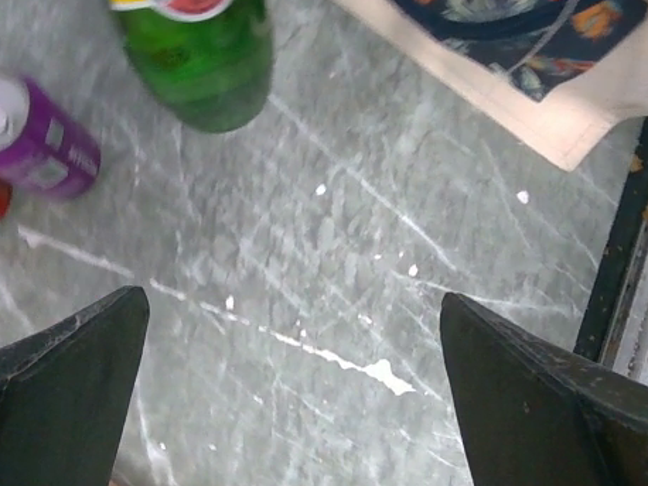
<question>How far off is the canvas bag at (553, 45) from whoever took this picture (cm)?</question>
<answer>37.3 cm.</answer>
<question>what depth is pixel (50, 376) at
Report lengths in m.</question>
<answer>0.092 m.</answer>
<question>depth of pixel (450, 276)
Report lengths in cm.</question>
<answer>43.2 cm.</answer>
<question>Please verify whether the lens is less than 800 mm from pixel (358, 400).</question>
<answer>Yes.</answer>
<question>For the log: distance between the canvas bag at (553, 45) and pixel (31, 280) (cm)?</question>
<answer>41.3 cm.</answer>
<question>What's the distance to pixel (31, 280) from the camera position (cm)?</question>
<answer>41.4 cm.</answer>
